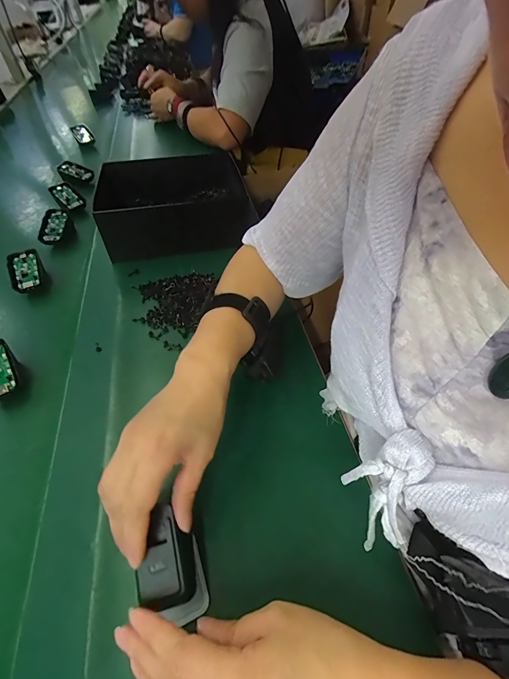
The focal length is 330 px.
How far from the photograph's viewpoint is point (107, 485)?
0.24 m

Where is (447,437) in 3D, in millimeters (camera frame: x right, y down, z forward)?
(107, 54, 182)

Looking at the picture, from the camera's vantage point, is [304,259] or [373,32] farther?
[373,32]

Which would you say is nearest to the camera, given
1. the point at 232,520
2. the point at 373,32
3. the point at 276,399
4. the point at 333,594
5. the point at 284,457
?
the point at 333,594

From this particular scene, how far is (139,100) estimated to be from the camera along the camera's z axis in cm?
92.8

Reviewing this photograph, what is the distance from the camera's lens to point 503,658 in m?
0.20

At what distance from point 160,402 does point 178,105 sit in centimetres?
80.5

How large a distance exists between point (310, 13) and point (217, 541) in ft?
9.50

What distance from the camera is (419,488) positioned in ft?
0.60

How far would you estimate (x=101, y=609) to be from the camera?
10.15 inches

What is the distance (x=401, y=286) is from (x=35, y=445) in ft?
1.23

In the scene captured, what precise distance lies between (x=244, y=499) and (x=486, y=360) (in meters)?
0.23

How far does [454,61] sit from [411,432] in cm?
20.5

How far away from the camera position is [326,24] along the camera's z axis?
7.012 feet

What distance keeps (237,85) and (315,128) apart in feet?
1.41

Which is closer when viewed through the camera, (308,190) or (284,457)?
(308,190)

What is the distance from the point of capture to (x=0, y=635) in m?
0.24

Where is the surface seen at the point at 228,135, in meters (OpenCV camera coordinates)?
(-0.060, -0.466, 0.752)

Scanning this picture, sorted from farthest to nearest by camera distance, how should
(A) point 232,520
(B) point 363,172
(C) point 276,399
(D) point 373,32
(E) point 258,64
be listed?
1. (D) point 373,32
2. (E) point 258,64
3. (C) point 276,399
4. (A) point 232,520
5. (B) point 363,172

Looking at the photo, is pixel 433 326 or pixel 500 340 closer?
pixel 500 340

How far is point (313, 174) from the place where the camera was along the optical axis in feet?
0.91

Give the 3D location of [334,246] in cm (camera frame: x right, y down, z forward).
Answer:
(7.4, -8.6, 30.4)

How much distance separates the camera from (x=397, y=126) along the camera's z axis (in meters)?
0.20
